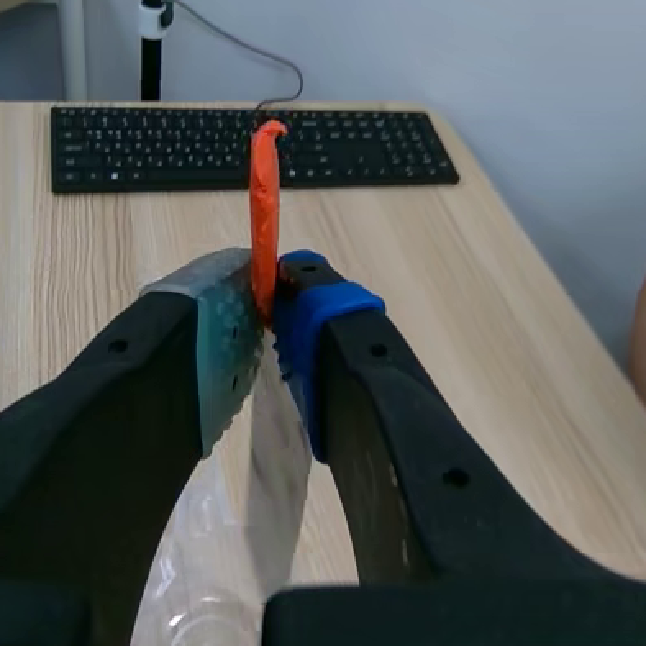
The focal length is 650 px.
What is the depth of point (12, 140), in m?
0.608
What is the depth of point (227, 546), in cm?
39.1
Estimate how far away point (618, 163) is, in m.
0.746
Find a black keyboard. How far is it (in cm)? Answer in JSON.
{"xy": [107, 150], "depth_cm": 60.3}
